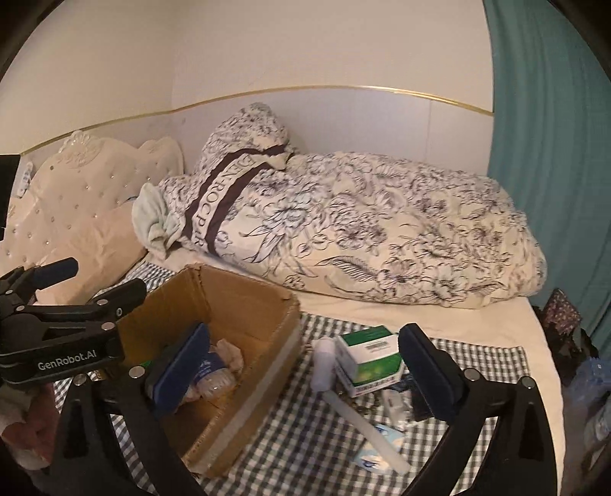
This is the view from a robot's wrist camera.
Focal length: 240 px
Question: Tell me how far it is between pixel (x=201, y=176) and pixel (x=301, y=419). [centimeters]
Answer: about 66.1 cm

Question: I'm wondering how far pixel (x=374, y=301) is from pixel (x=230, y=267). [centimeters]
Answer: about 41.3 cm

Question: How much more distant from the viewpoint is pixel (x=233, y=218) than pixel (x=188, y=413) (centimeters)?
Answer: about 27.6 cm

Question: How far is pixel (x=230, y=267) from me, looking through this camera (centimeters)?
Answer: about 66.9 cm

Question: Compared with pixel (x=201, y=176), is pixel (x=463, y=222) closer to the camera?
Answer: yes

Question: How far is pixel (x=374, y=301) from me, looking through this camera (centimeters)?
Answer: about 52.5 cm

